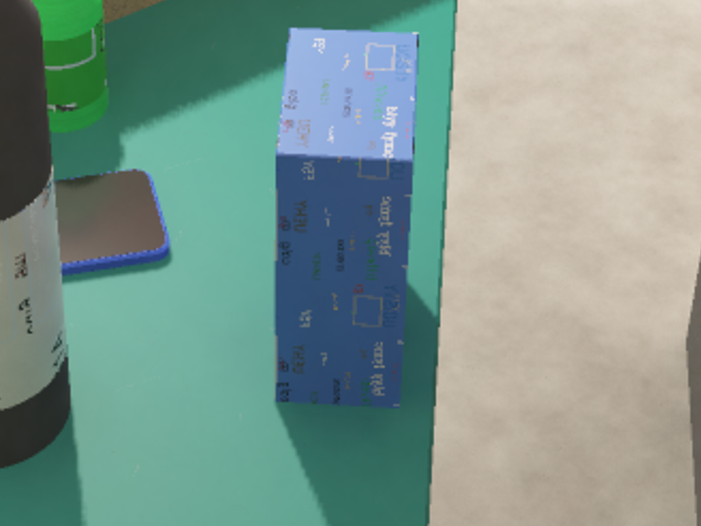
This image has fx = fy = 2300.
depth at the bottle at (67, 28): 1.238 metres
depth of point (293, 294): 1.087 metres
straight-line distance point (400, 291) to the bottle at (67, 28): 0.274 metres
